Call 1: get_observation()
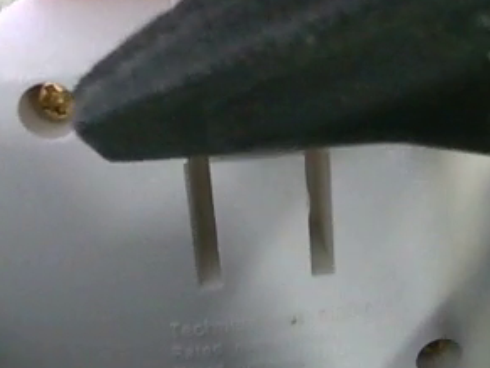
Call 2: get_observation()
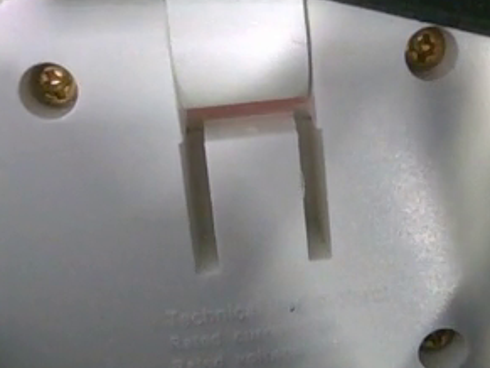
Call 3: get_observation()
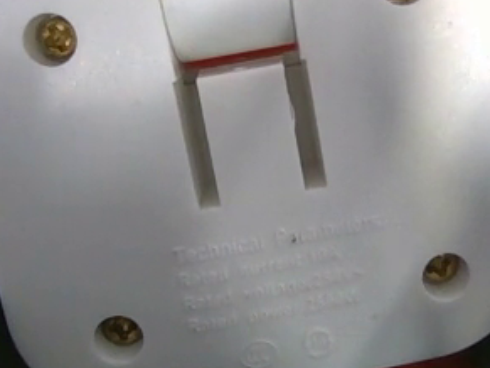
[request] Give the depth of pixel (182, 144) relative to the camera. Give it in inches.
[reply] 3.3 in.
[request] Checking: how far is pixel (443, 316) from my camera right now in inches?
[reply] 3.5 in.
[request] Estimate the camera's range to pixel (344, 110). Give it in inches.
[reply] 3.2 in.
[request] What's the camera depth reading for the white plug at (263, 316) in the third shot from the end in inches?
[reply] 3.4 in.
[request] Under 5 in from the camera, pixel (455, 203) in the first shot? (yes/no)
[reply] Yes.
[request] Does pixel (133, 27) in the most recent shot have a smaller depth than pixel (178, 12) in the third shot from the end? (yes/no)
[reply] No.
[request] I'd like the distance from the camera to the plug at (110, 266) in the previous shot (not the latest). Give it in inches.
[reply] 3.2 in.
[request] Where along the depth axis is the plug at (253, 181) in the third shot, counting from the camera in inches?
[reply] 3.3 in.
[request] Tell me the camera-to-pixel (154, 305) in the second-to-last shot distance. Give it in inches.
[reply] 3.3 in.
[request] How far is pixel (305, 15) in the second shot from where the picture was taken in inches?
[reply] 3.0 in.
